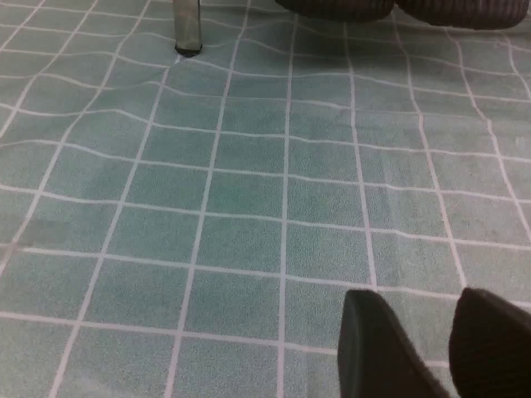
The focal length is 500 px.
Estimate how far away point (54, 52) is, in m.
0.41
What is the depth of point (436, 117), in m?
0.37
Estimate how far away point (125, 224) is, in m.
0.28
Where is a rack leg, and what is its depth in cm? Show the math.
Position in the image: (188, 27)
Edge pixels: (174, 29), (200, 27)
Apparent size = √((200 − 174)² + (29 − 27)²) = 26 px
Real size ≈ 2.1 cm
Depth = focal length × real size ÷ apparent size = 500 × 2.1 ÷ 26 = 40.4 cm
